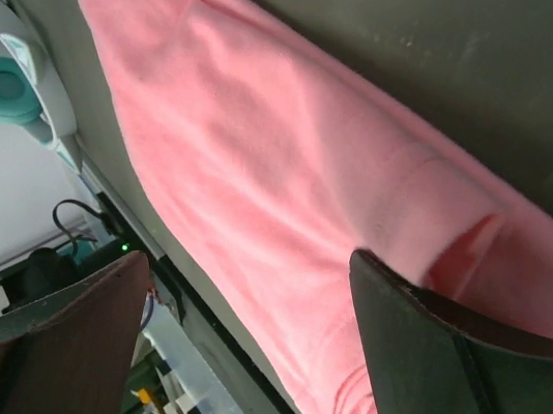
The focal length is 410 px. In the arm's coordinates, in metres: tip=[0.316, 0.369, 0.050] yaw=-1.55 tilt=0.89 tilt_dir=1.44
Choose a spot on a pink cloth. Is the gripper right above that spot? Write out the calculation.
Pink cloth: at (275, 163)
Spot straight below the gripper: (295, 229)
Offset right in the picture ≈ -0.011 m
Offset up in the picture ≈ 0.026 m
Picture right, in the arm's axes = (cos(yaw), sin(yaw)) = (cos(-1.55), sin(-1.55)) = (0.021, -1.000)
Picture up, in the arm's axes = (-sin(yaw), cos(yaw)) = (1.000, 0.021)
Move = offset right × picture right + offset up × picture up = -0.011 × (0.021, -1.000) + 0.026 × (1.000, 0.021) = (0.026, 0.012) m
Target = tip + move = (0.316, 0.369) + (0.026, 0.012) = (0.342, 0.381) m
Distance to move = √(0.026² + 0.012²) = 0.029 m
Lined up (within 0.02 m)? 0.029 ≥ 0.02, so no
